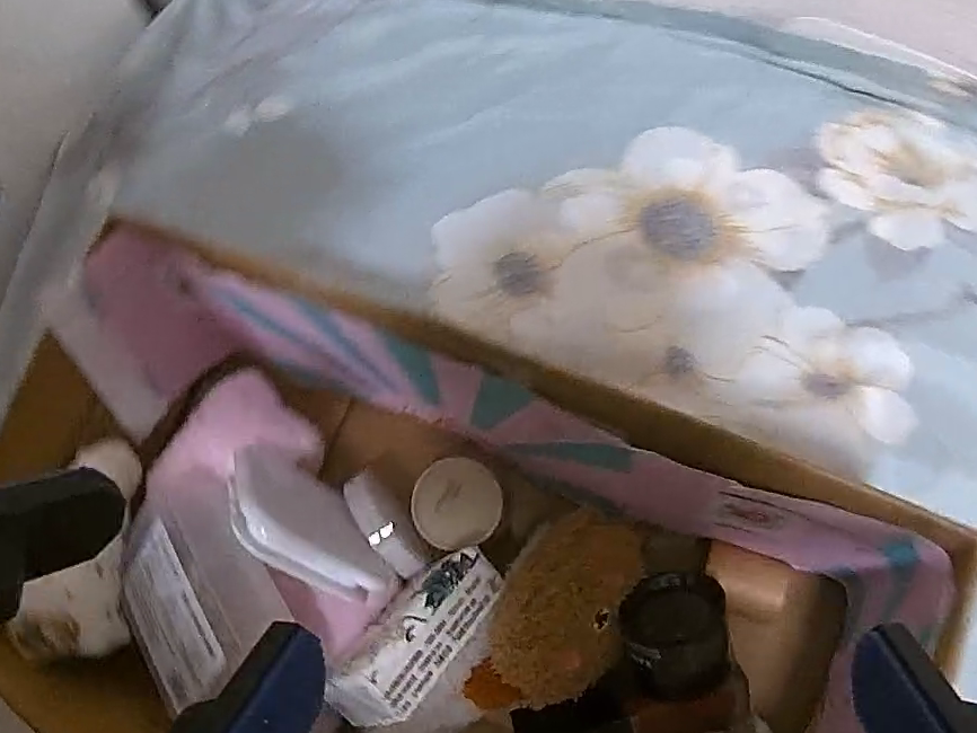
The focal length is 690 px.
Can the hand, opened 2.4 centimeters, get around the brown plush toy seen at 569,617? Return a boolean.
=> False
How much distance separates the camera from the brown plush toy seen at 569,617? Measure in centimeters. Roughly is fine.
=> 19 centimeters.
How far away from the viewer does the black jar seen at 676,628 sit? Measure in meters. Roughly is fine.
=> 0.19 meters.
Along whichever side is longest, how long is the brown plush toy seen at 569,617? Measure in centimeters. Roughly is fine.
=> 6 centimeters.
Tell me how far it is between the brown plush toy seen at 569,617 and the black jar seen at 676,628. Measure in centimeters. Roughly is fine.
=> 3 centimeters.
